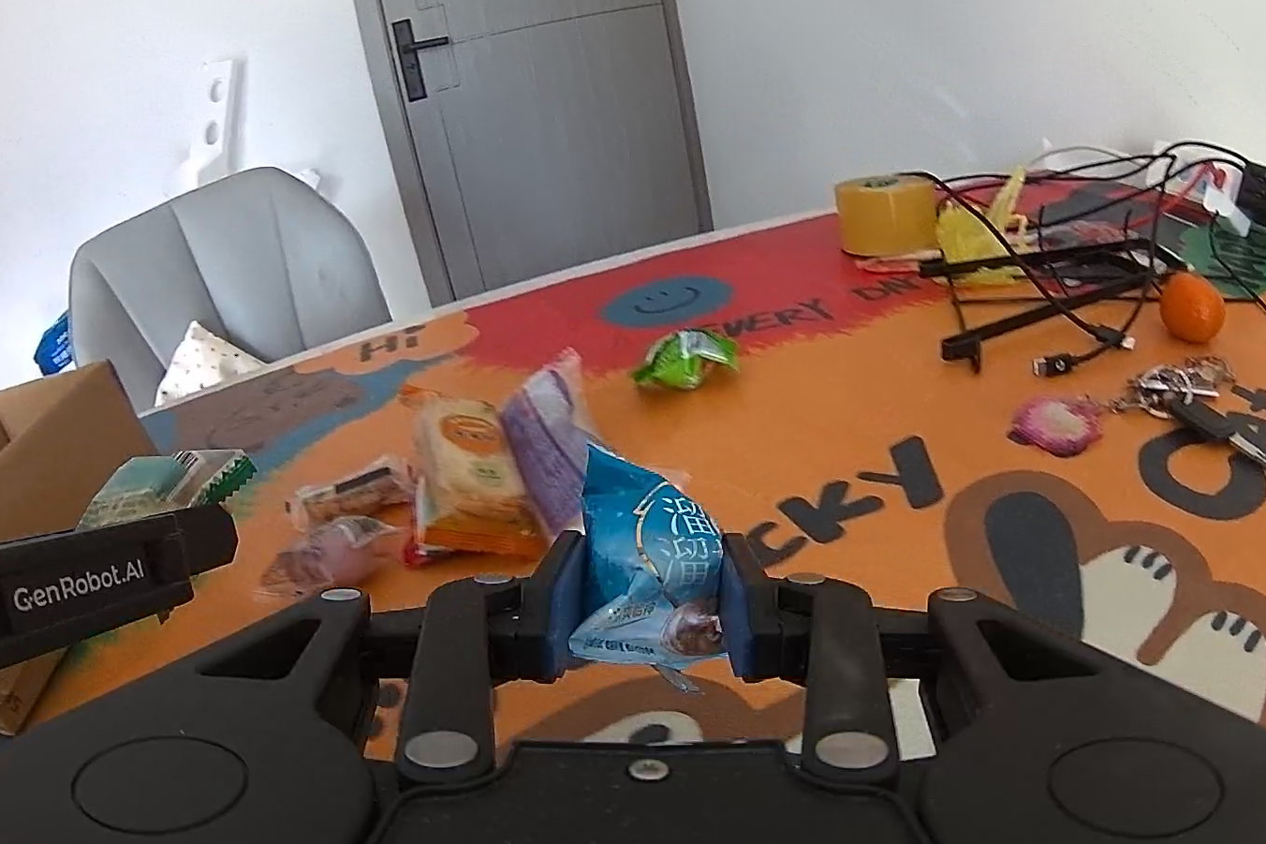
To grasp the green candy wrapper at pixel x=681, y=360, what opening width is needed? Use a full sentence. The width of the green candy wrapper at pixel x=681, y=360 is 3.0cm.
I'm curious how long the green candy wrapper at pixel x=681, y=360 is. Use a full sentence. Measured end to end, the green candy wrapper at pixel x=681, y=360 is approximately 4.8cm.
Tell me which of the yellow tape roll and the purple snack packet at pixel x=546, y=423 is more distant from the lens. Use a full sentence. Measured from the camera, the farther of the yellow tape roll and the purple snack packet at pixel x=546, y=423 is the yellow tape roll.
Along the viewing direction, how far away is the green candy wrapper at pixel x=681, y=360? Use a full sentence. Seen from the camera, the green candy wrapper at pixel x=681, y=360 lies at a depth of 35.3cm.
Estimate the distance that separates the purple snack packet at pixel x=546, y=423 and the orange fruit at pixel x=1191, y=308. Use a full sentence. The orange fruit at pixel x=1191, y=308 lies at a distance from the purple snack packet at pixel x=546, y=423 of about 34.8cm.
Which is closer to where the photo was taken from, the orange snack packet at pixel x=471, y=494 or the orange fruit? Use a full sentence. Between the orange snack packet at pixel x=471, y=494 and the orange fruit, the lens is nearest to the orange snack packet.
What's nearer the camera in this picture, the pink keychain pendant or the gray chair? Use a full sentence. Comparing how far the pink keychain pendant and the gray chair are from the camera, the nearer is the pink keychain pendant.
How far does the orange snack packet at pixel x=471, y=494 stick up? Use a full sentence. As it sits, the orange snack packet at pixel x=471, y=494 is 4.5cm tall.
